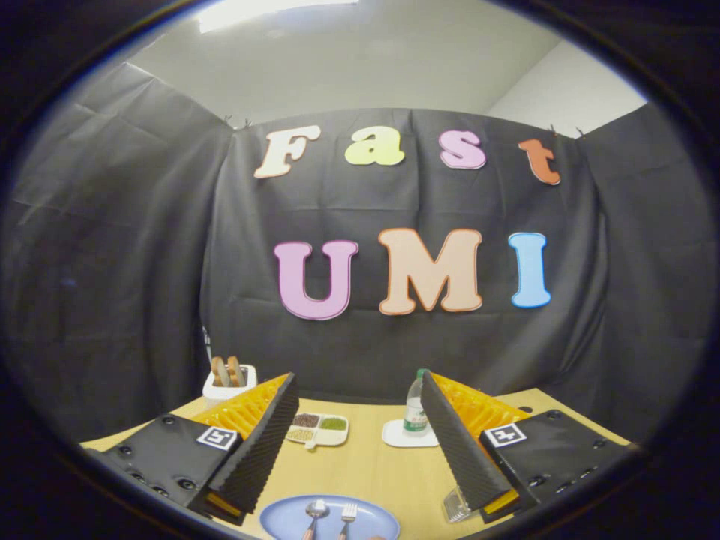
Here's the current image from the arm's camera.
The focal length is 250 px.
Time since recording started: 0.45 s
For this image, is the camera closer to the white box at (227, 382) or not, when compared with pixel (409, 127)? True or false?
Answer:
True.
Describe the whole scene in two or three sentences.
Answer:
A gripper with two black and orange fingers reaches over a light wooden table holding a blue plate with a spoon and fork, a divided dish of food, a bottle and a white container with bread-like slices. Behind the table, black fabric hangs as a backdrop with colourful letters spelling "Fast UMI".
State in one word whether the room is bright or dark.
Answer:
Bright
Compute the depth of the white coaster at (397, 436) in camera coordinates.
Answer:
Around 45.8 centimeters.
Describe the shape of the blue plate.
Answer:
Oval with a rim
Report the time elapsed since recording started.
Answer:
The time elapsed since recording started is 0.45 s.
